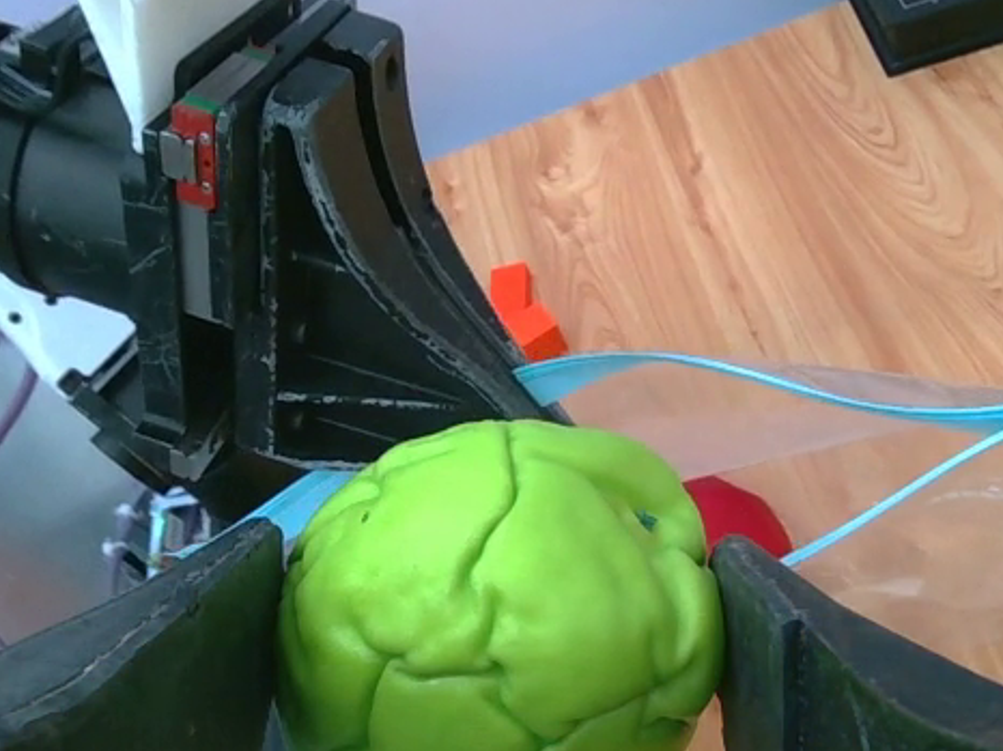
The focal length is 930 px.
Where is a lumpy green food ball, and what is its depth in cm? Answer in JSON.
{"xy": [500, 640], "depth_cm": 11.2}
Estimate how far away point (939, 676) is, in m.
0.09
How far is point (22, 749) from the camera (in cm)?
7.4
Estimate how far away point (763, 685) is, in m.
0.11
